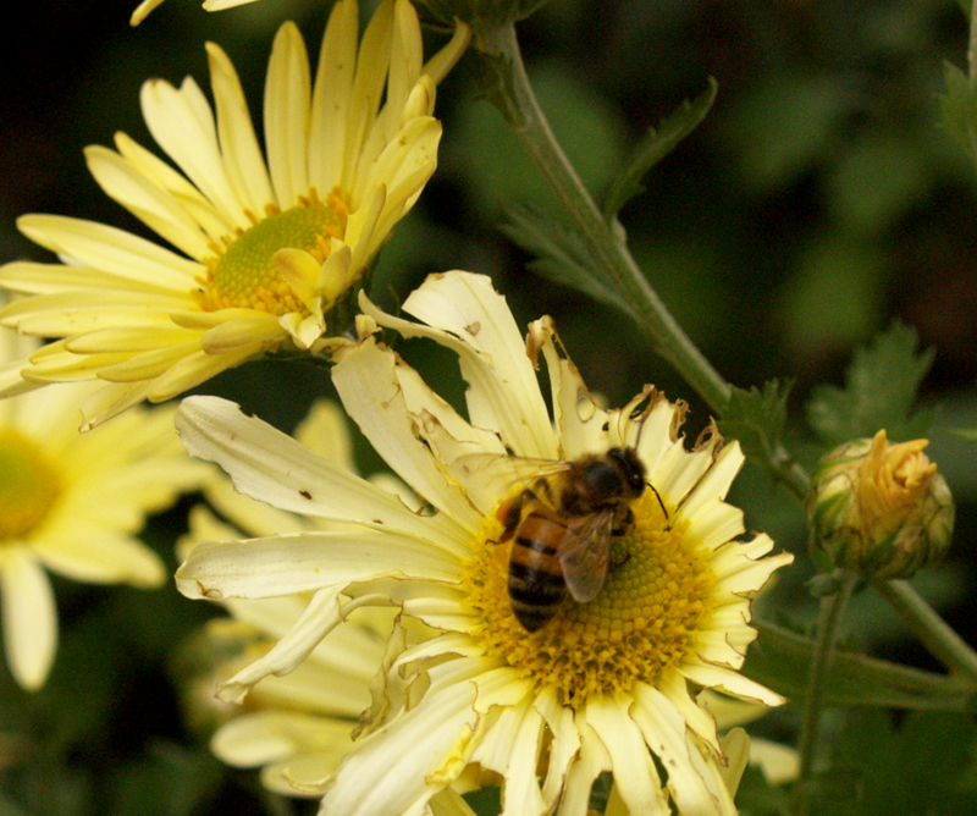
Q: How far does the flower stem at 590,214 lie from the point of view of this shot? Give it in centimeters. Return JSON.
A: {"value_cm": 12.9}
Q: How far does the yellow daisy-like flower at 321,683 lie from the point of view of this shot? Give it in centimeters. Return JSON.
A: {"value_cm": 14.6}
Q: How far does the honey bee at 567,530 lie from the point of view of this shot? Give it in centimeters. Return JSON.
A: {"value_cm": 12.0}
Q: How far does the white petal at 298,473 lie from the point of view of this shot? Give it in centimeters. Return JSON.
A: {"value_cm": 11.8}
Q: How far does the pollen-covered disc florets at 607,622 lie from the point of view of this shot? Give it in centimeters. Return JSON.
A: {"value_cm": 11.9}
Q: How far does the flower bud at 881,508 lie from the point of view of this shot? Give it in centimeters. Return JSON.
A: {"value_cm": 11.5}
